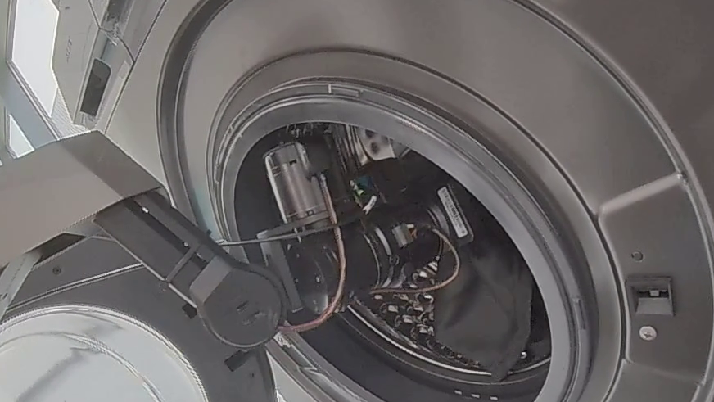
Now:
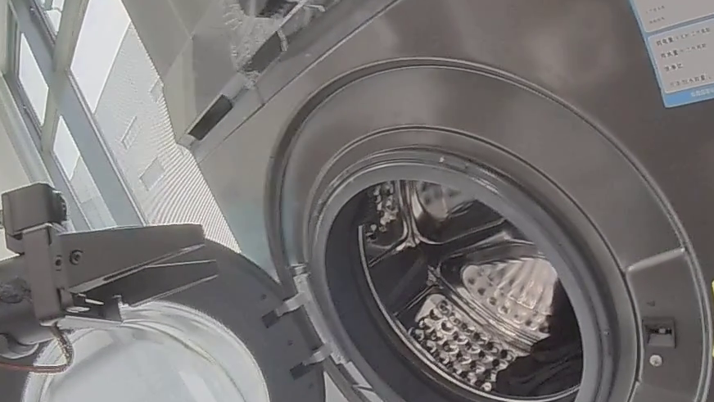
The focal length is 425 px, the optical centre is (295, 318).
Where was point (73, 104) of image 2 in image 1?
[18, 96]
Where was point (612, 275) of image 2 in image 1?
[580, 221]
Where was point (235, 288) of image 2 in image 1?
[149, 277]
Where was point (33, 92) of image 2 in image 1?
out of view
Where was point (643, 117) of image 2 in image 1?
out of view
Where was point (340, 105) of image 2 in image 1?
[207, 44]
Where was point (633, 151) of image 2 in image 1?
[587, 31]
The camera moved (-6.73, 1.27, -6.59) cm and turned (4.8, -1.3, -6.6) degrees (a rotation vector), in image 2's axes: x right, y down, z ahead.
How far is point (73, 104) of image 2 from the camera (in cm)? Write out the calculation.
Same point in image 1: (18, 96)
Lens distortion: too large to triangulate
Estimated depth ≈ 238.0 cm
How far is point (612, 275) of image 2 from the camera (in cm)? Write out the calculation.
Same point in image 1: (580, 221)
Lens distortion: too large to triangulate
Estimated depth ≈ 23.2 cm
